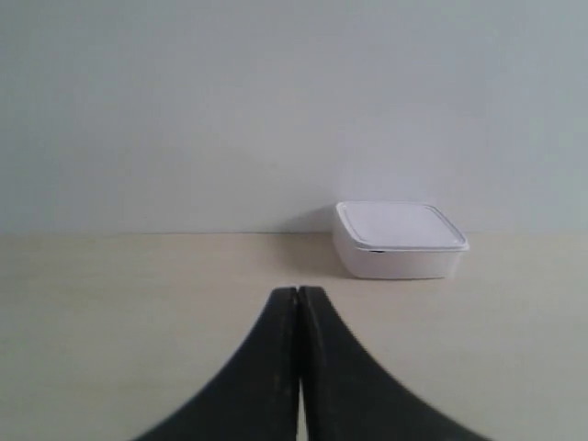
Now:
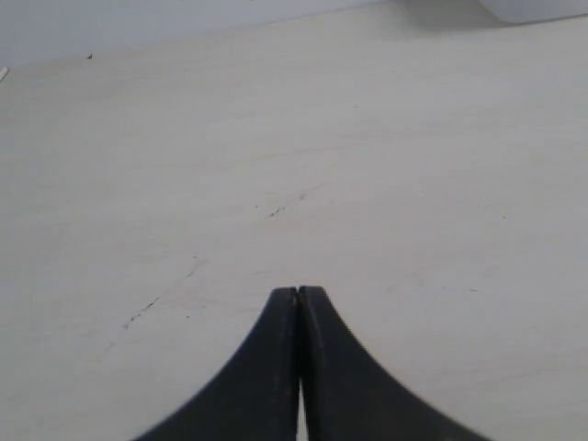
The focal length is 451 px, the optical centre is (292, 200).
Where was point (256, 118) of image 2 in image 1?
[141, 341]
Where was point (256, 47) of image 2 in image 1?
[154, 258]
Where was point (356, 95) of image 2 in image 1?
[231, 326]
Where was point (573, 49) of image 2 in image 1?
[394, 308]
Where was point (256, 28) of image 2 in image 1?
[157, 237]
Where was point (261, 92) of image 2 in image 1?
[150, 310]
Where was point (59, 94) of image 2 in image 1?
out of view
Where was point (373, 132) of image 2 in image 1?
hidden
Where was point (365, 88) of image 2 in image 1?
[239, 320]
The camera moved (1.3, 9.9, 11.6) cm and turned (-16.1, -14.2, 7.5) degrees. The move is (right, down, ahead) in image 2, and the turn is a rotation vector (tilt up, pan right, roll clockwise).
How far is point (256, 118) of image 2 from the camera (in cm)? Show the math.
Match in image 1: (141, 341)
Lens distortion: small
With the camera's turn undone = (141, 341) rotated by (16.1, 14.2, -7.5) degrees = (272, 216)
Disparity in y = 216 - 118 = 98 px
Pixels from centre = 216 - 200 = 16 px
Depth = (focal length * move down - pixels from centre * move ahead) / disparity = (451 * 9.9 - 16 * 11.6) / 98 = (4464.9 - 185.6) / 98 = 4279.3 / 98 = 43.7 cm
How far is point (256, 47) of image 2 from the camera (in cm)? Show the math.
Match in image 1: (154, 258)
Lens distortion: small
With the camera's turn undone = (154, 258) rotated by (16.1, 14.2, -7.5) degrees = (270, 140)
Disparity in y = 140 - 47 = 93 px
Pixels from centre = 140 - 200 = -60 px
Depth = (focal length * move down - pixels from centre * move ahead) / disparity = (451 * 9.9 - (-60) * 11.6) / 93 = (4464.9 - (-696)) / 93 = 5160.9 / 93 = 55.5 cm
